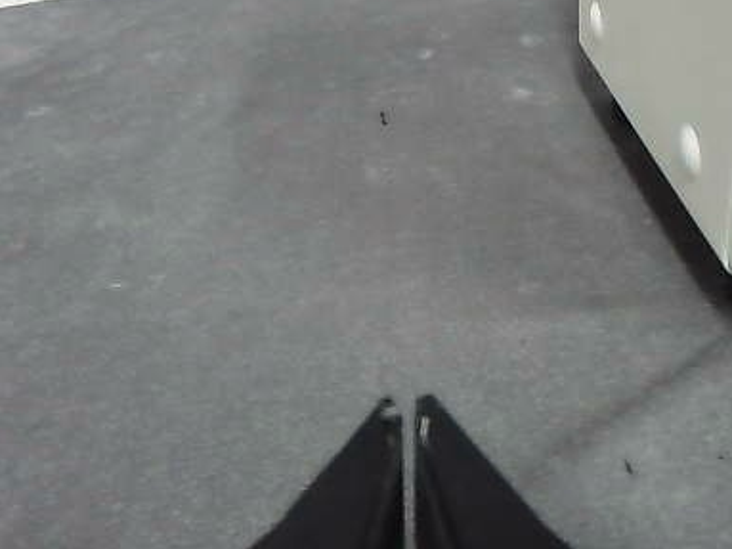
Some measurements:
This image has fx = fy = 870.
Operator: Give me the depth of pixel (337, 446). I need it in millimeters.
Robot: approximately 282 millimeters
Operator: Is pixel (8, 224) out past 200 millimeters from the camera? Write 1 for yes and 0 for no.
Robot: 1
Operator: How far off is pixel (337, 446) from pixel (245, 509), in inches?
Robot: approximately 1.3 inches
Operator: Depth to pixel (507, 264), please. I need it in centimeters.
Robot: approximately 34.5 centimeters
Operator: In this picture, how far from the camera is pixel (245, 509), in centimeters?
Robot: approximately 26.7 centimeters
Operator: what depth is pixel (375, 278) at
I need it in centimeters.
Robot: approximately 35.1 centimeters
